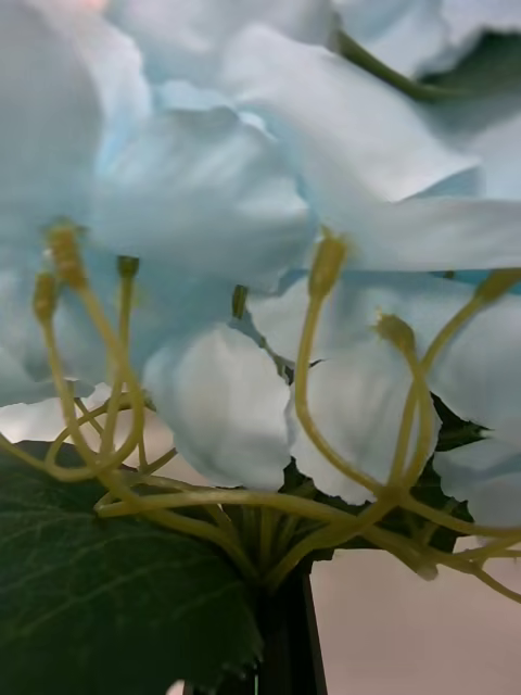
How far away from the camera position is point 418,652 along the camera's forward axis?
0.461 ft

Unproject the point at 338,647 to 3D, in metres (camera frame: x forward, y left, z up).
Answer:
(0.142, -0.027, -0.101)

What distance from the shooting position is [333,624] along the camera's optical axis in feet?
0.465

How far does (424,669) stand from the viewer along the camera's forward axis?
14.1 cm

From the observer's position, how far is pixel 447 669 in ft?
0.460

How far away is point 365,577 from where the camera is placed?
141 millimetres

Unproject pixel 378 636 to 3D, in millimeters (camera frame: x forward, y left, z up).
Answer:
(141, -40, -97)

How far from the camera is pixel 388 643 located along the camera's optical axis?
0.463 feet

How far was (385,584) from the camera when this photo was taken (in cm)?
14.1

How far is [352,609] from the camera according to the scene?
0.141 metres

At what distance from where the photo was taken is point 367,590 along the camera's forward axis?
0.462 feet
